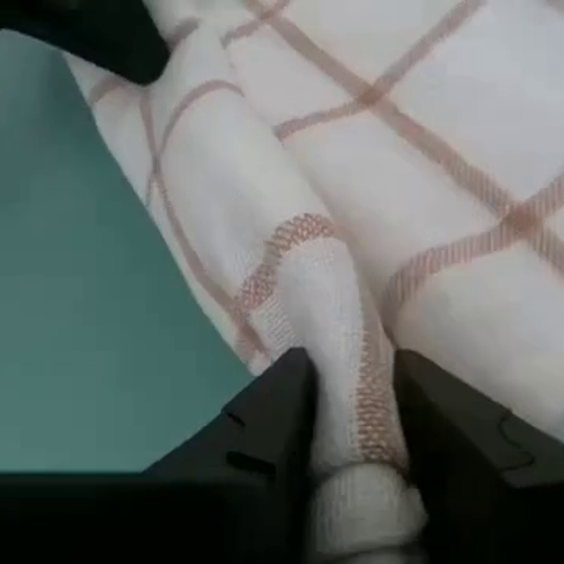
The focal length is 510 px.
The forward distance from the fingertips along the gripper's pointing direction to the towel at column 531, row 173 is 37 mm.
